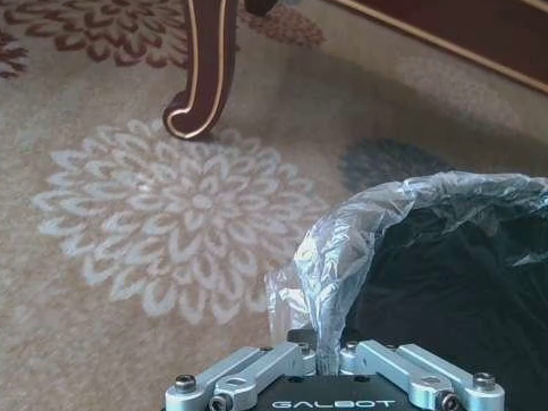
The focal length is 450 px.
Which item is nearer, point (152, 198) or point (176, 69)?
point (152, 198)

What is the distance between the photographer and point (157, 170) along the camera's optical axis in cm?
73.5

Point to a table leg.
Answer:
(204, 57)

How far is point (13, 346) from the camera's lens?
0.47 meters

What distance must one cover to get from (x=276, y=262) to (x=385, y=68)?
0.94 metres

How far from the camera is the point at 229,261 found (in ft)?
2.12

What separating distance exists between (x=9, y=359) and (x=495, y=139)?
1263mm

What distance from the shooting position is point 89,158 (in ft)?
2.33

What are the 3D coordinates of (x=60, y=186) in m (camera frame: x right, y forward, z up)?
(-0.302, 0.650, 0.026)

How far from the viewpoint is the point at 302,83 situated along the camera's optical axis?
112.8 centimetres

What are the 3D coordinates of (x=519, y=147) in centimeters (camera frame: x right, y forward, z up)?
(71.6, 128.0, 17.1)

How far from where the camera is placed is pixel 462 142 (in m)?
1.18

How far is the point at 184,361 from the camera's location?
0.52m

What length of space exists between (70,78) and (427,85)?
40.13 inches

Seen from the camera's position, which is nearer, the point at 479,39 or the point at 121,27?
the point at 479,39

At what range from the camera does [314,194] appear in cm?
82.0

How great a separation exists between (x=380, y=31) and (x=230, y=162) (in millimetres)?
1054
